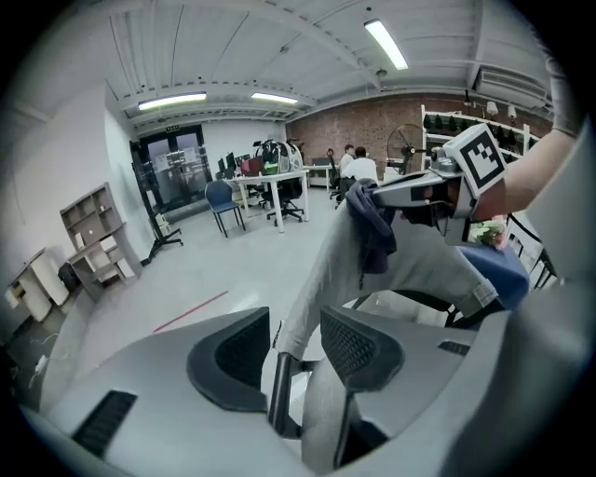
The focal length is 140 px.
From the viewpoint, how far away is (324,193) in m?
4.044

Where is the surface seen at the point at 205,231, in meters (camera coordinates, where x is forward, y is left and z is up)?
(2.397, 1.685, 0.125)

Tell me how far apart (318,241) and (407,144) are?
197.5 cm

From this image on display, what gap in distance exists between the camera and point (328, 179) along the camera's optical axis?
3.883m

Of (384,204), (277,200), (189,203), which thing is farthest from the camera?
(189,203)

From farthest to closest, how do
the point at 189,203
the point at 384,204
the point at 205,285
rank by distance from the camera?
the point at 189,203 > the point at 205,285 > the point at 384,204

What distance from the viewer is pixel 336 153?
149.87 inches

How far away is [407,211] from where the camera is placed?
182 millimetres

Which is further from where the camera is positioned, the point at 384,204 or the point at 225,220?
the point at 225,220

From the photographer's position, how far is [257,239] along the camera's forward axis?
187.2 cm

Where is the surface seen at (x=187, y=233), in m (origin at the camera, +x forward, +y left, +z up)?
(2.442, 2.161, 0.096)

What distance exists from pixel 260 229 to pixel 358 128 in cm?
373.5

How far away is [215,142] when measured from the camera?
3.610m

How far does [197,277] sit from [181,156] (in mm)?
4221

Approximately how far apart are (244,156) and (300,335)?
9.489 ft

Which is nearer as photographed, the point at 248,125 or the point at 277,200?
the point at 277,200

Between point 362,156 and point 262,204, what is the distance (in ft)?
8.329

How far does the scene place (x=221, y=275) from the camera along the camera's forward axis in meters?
1.295

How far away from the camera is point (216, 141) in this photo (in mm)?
3615

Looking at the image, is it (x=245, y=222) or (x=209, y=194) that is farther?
(x=245, y=222)

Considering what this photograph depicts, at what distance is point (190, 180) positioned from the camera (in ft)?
11.833

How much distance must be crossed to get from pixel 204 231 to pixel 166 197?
2.575 meters

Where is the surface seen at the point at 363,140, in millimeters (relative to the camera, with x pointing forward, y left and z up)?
(3076, -1858, 2628)
